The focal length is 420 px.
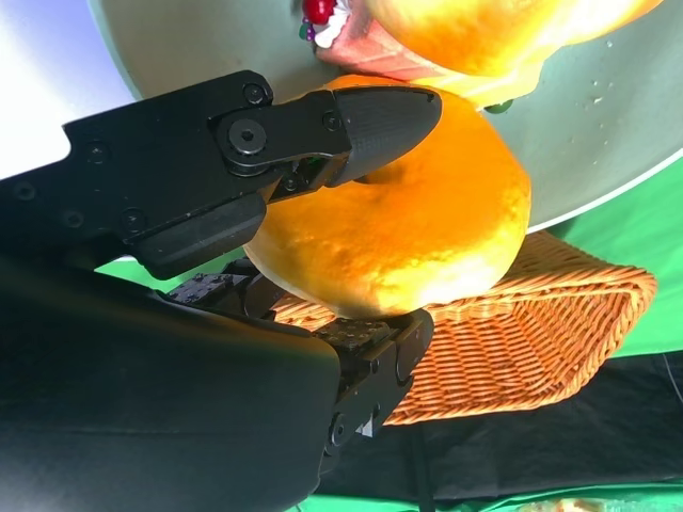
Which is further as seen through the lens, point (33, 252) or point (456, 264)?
point (456, 264)

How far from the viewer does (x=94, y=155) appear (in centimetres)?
6.6

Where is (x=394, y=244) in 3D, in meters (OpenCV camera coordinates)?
(0.013, -0.003, 0.118)

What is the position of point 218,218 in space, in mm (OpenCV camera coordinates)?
(-23, -7, 75)

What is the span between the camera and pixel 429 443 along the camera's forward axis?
0.724 m

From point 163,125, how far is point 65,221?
0.022 metres

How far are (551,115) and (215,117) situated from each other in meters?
0.178

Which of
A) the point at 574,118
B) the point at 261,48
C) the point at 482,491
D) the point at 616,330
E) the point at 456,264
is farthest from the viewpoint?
the point at 482,491

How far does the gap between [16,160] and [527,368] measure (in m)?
0.404

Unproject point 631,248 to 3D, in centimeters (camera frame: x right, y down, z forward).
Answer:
(23.6, -0.6, 34.1)

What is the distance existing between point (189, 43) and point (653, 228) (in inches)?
13.89

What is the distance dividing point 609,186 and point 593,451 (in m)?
0.712

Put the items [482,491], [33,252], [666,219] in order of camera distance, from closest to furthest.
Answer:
[33,252] → [666,219] → [482,491]

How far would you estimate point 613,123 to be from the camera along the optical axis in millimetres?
182

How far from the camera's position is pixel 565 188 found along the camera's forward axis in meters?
0.190

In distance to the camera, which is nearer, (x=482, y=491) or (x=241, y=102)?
(x=241, y=102)

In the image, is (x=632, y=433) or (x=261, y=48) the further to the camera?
(x=632, y=433)

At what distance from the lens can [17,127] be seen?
8.51 inches

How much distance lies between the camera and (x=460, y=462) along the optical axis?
0.705 metres

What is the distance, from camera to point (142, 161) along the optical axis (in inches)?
2.71

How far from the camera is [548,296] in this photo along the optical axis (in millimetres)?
236

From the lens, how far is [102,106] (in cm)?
21.2

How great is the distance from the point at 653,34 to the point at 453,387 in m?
0.294
